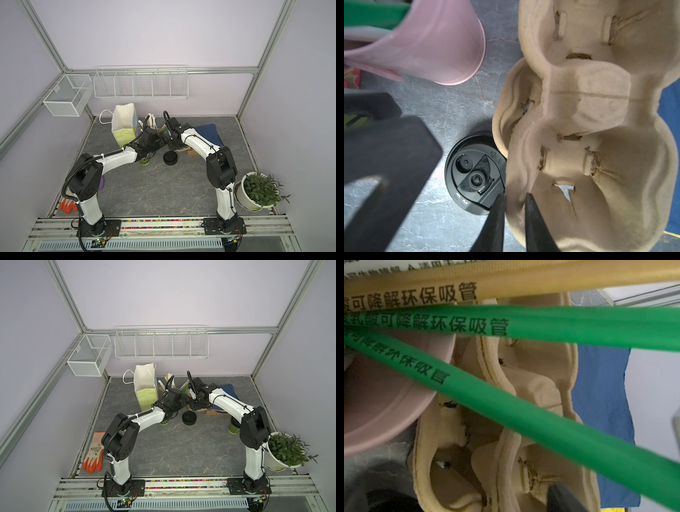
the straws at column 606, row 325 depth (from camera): 3.6 inches.
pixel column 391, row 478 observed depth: 7.8 inches.
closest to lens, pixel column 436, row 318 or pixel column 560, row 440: Pixel column 560, row 440.
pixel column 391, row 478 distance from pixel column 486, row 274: 6.5 inches.
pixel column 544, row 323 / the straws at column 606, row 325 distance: 0.7 inches.
